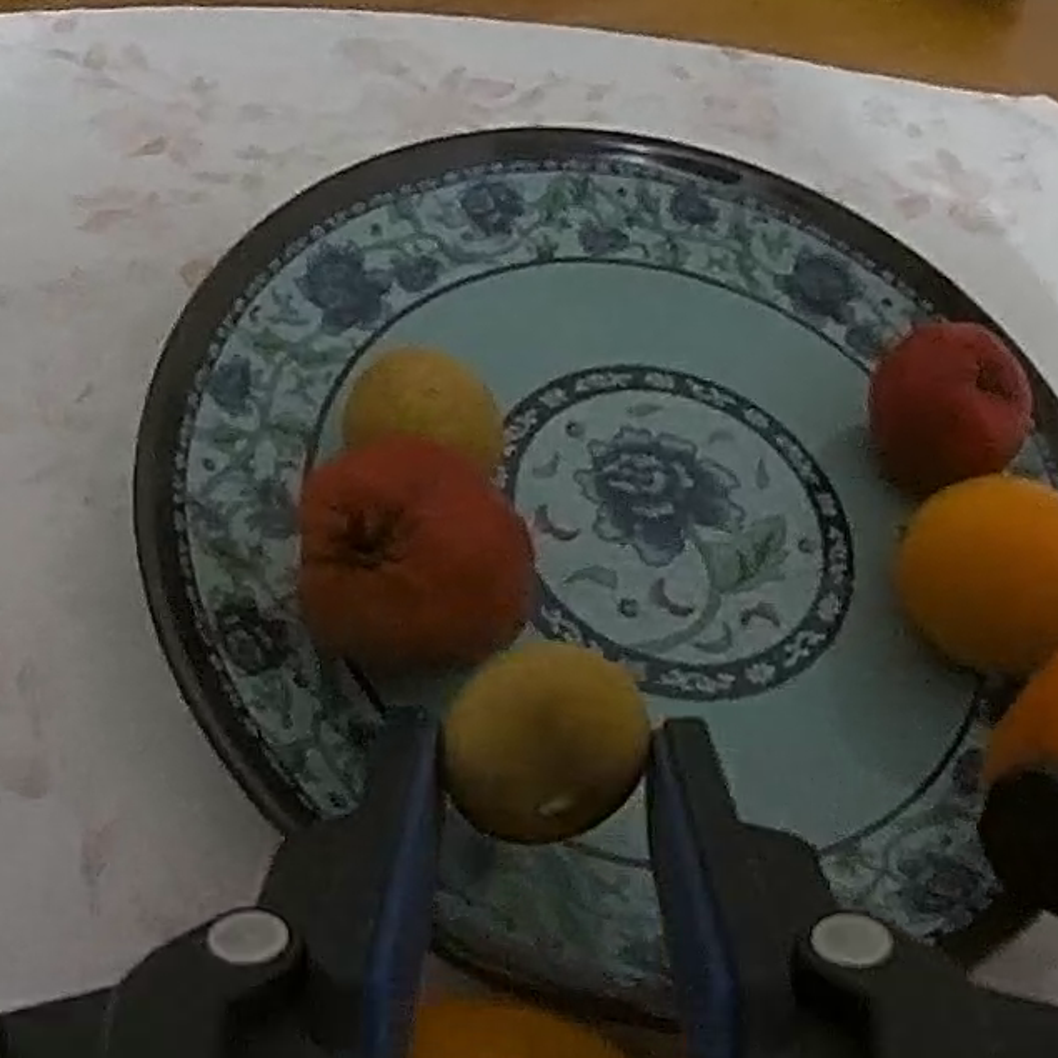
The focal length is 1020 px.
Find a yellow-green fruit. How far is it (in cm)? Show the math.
Position in the image: (548, 740)
Opposite edges: (442, 732), (649, 755)
Size in the image = sqrt((649 - 442)^2 + (755 - 732)^2) = 208 px
Physical size ≈ 2.4 cm
Depth = focal length * physical size / size in the image = 1020 * 2.4 / 208 = 11.8 cm
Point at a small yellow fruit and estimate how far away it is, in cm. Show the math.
Position in the image: (420, 404)
Opposite edges: (347, 391), (504, 415)
Size in the image = sqrt((504 - 347)^2 + (415 - 391)^2) = 159 px
Physical size ≈ 2.4 cm
Depth = focal length * physical size / size in the image = 1020 * 2.4 / 159 = 15.4 cm
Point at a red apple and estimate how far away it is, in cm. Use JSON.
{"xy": [412, 553], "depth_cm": 12.5}
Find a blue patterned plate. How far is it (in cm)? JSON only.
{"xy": [578, 229], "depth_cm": 20.7}
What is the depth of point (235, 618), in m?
0.136
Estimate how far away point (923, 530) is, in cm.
15.6
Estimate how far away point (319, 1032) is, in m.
0.071
